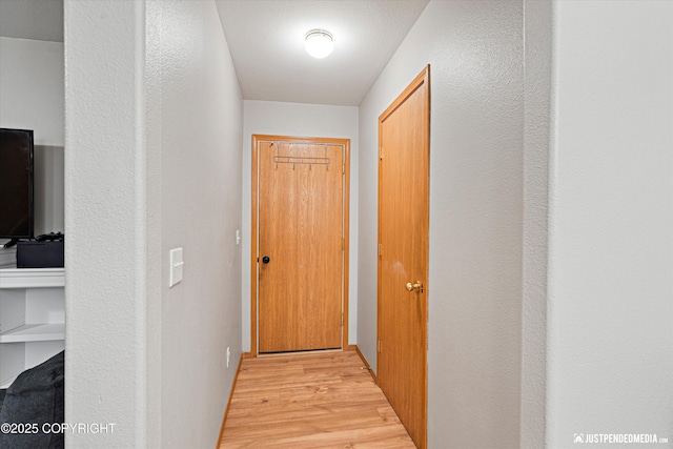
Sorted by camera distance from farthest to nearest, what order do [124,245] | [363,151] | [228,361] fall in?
[363,151], [228,361], [124,245]

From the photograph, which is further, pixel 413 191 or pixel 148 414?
pixel 413 191

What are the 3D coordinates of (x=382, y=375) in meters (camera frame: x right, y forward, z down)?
(0.35, 2.54, 1.17)

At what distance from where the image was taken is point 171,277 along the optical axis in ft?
3.40

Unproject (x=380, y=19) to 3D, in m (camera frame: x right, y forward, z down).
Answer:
(0.25, 1.93, -1.20)

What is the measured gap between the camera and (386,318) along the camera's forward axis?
245cm

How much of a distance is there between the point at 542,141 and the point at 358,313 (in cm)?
280

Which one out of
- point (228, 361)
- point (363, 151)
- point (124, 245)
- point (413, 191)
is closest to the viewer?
point (124, 245)

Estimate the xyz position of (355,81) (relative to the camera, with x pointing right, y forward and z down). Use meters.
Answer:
(0.16, 2.76, -1.20)

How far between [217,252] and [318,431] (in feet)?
4.21

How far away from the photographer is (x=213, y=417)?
5.88 feet

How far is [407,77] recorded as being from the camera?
2.07 metres

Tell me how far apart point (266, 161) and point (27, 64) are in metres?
1.78

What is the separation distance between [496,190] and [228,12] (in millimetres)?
1744

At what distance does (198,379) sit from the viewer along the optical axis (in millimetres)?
1427

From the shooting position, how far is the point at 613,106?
0.85 metres

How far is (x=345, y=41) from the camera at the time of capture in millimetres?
2164

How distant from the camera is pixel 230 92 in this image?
7.75 feet

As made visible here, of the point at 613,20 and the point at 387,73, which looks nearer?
the point at 613,20

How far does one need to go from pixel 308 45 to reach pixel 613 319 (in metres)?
2.04

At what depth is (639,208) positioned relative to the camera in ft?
2.85

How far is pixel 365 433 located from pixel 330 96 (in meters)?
2.72

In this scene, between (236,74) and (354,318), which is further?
(354,318)
